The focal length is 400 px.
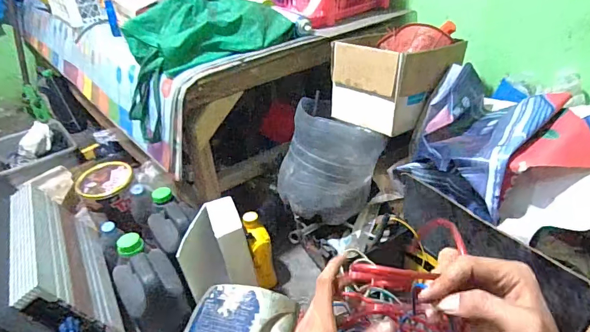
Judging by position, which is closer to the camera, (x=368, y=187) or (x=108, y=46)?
(x=368, y=187)

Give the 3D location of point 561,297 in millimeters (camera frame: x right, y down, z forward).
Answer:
(449, 221, 679)

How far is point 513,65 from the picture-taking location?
100.6 centimetres

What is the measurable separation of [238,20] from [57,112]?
144.3 cm

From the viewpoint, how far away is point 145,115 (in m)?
0.977

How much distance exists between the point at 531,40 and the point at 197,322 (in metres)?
0.983

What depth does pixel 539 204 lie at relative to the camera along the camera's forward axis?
0.736m

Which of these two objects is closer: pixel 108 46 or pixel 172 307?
pixel 172 307

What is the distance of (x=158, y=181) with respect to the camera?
1.075 meters

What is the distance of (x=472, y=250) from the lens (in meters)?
0.824

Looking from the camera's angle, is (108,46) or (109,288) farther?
(108,46)

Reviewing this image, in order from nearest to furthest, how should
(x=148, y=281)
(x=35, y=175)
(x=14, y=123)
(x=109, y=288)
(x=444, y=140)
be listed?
1. (x=148, y=281)
2. (x=444, y=140)
3. (x=109, y=288)
4. (x=35, y=175)
5. (x=14, y=123)

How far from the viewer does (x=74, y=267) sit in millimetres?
883

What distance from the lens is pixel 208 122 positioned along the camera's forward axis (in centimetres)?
94.1

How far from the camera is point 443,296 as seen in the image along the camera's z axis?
0.314 metres

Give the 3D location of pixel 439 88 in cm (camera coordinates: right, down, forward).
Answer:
(32.2, -17.3, 89.9)

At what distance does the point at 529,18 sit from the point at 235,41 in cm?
69.2

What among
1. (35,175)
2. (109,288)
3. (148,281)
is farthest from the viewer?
(35,175)

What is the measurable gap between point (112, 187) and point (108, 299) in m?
0.312

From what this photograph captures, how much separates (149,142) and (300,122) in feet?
1.218

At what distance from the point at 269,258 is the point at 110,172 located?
0.501 metres

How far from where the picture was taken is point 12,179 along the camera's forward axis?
1.547 meters

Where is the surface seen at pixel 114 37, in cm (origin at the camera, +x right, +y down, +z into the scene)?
(-54.3, -38.6, 121.3)
